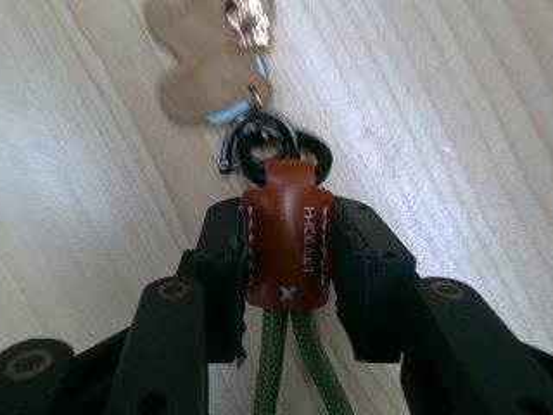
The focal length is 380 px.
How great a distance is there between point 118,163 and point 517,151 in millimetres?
129

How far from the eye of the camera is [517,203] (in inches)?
4.84

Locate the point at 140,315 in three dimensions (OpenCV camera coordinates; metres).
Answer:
(-0.023, 0.018, 0.062)

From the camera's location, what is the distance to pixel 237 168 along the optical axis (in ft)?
0.40

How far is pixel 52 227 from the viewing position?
0.13m

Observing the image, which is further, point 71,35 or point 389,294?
point 71,35

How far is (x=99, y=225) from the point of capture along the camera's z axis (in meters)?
0.12

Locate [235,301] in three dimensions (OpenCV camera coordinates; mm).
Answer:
(-8, 19, 76)

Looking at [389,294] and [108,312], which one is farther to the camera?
[108,312]

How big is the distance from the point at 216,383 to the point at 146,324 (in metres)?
0.08

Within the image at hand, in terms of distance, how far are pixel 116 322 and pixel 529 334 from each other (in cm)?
13.7

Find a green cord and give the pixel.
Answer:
[317, 358]

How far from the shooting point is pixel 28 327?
128 mm

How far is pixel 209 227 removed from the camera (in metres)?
0.09

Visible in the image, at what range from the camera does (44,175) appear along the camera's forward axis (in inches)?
4.89

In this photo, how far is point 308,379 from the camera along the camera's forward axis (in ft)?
0.42

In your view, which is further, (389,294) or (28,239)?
(28,239)

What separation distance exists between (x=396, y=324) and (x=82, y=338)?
0.11 metres
